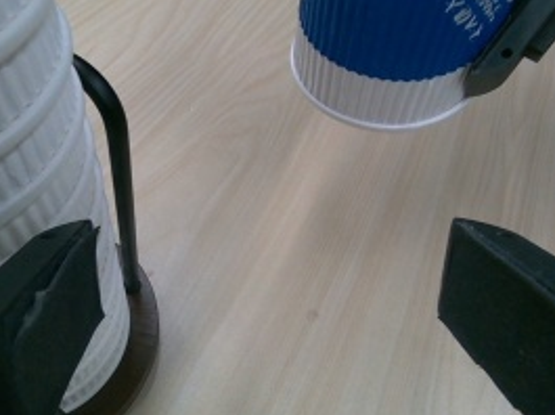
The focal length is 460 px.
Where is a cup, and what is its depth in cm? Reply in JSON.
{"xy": [401, 22], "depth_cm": 13.0}
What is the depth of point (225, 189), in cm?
27.4
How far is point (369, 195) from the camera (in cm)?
28.4
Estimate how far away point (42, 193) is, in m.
0.08
